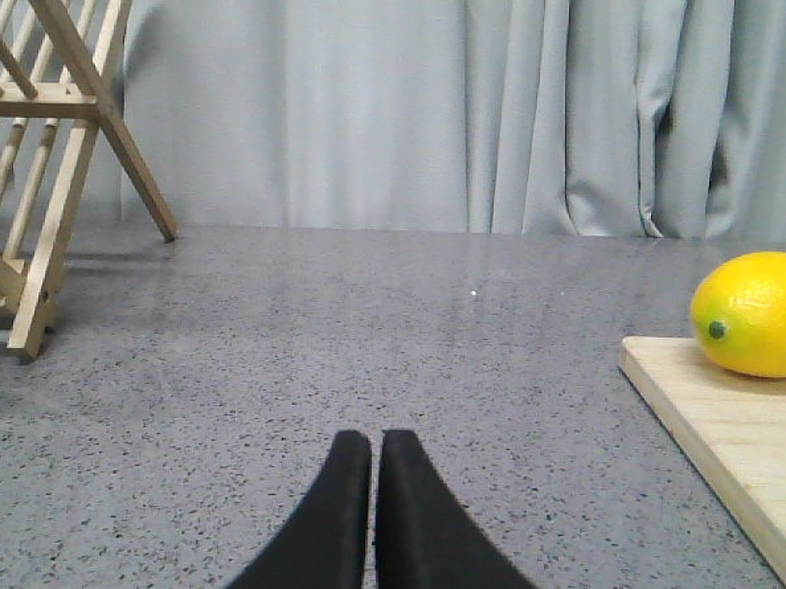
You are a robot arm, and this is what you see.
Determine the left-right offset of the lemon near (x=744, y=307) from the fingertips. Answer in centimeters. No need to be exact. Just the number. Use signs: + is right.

18

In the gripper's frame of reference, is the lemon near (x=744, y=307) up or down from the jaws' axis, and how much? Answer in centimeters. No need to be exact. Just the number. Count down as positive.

5

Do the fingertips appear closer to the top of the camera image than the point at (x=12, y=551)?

yes

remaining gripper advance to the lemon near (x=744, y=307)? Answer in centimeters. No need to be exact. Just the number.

19

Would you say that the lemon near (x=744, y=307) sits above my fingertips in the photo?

yes

